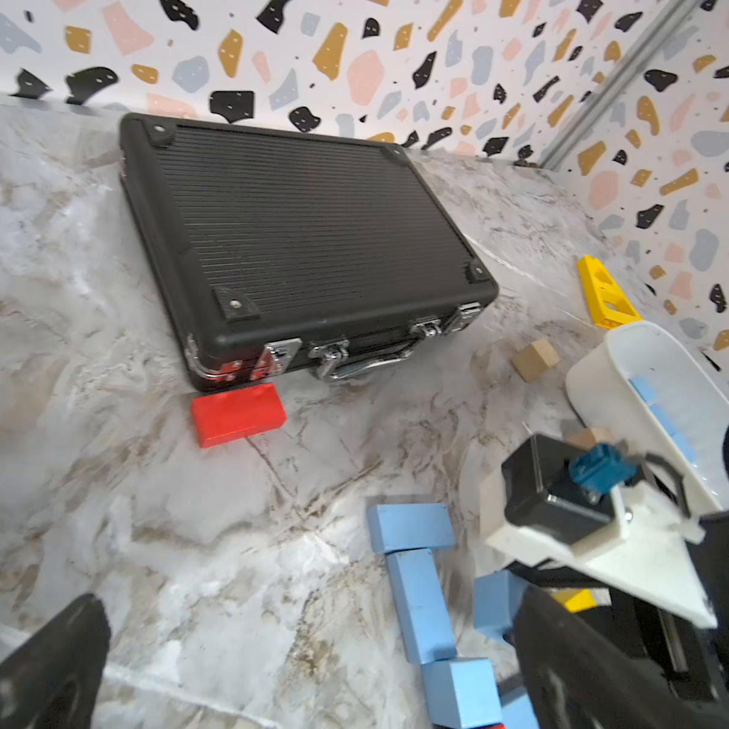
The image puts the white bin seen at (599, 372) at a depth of 417mm.
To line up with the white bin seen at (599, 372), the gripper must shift right.
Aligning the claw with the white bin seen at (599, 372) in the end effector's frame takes 294mm right and 95mm down.
